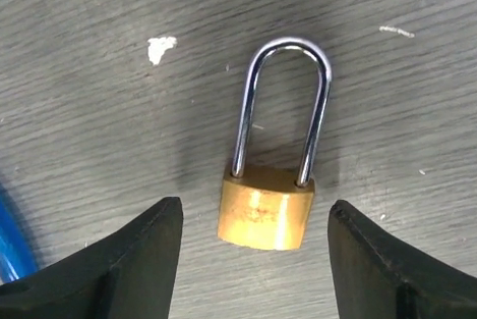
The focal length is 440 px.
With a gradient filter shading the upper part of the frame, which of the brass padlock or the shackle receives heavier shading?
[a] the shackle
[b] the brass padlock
[a]

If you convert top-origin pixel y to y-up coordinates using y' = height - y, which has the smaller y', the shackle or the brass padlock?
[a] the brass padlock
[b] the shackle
[a]

